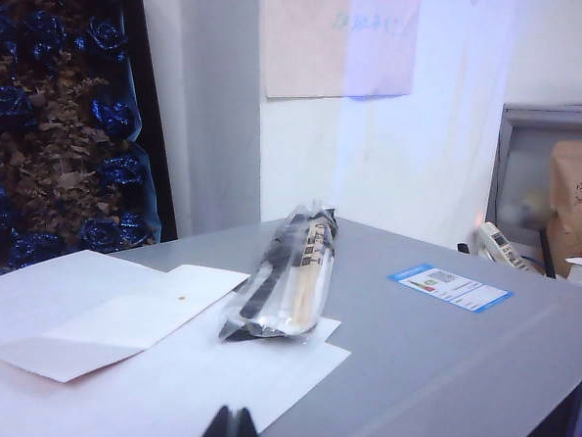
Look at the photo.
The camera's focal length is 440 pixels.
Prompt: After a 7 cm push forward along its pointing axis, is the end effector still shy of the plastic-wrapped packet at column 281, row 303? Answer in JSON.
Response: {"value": true}

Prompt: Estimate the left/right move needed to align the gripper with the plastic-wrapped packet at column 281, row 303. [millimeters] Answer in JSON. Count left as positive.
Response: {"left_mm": -10}

